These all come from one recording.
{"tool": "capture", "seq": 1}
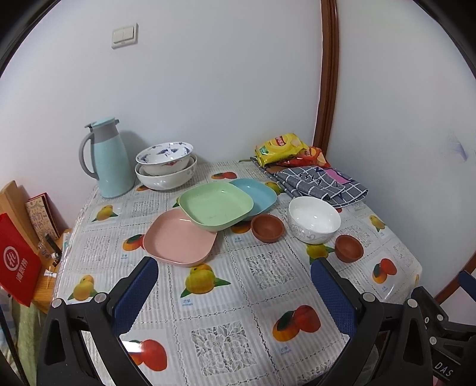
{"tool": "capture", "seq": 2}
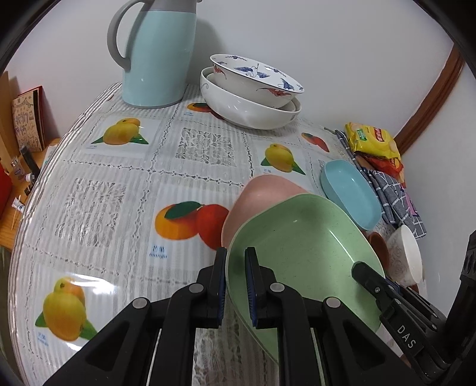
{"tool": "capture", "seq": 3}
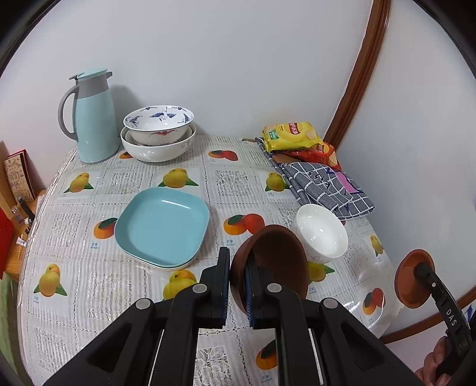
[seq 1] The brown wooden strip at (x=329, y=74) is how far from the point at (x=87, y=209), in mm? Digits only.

1054

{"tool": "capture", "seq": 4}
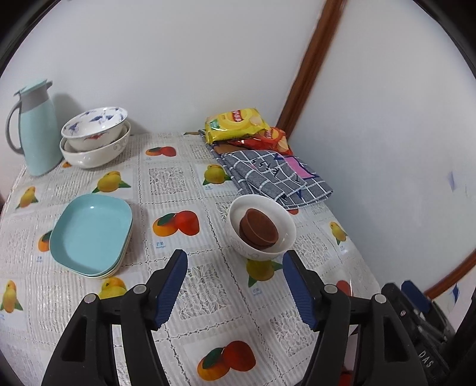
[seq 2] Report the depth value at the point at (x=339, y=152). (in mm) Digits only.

403

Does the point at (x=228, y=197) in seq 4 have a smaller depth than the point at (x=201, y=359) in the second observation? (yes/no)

no

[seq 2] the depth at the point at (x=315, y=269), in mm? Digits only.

150

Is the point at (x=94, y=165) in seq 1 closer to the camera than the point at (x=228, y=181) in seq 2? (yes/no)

no

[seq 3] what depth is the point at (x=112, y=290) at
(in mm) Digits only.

207

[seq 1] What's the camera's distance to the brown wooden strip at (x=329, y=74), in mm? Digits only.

563

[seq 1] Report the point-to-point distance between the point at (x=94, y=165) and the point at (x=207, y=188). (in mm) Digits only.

356

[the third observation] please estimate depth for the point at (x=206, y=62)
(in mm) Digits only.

394

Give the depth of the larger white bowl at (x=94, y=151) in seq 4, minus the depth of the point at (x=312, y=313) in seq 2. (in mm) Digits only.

215

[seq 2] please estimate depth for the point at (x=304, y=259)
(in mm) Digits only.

152

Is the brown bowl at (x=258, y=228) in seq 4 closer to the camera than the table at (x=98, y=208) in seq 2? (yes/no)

no

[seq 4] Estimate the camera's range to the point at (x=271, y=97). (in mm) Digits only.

606

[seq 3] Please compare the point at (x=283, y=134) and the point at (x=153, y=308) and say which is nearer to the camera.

point at (x=153, y=308)

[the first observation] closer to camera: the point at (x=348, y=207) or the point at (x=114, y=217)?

point at (x=114, y=217)

